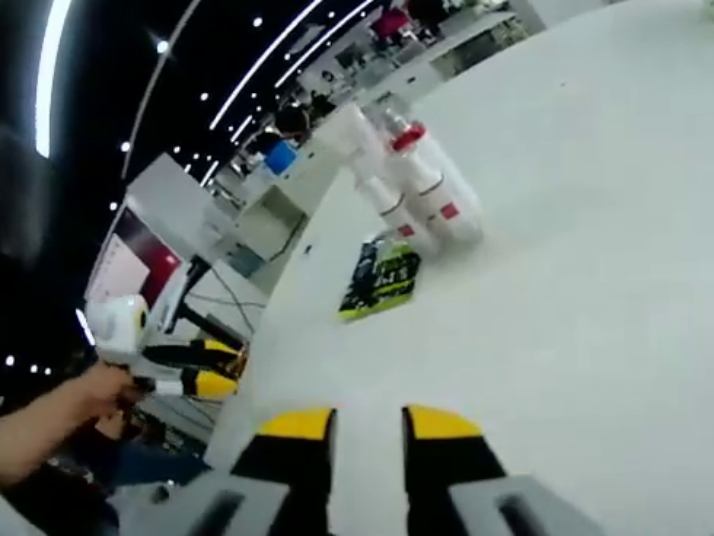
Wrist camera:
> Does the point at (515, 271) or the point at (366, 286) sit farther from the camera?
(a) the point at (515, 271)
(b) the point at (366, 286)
(b)
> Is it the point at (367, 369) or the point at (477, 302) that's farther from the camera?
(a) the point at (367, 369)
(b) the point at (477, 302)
(a)
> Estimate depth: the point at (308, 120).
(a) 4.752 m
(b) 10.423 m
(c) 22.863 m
(a)
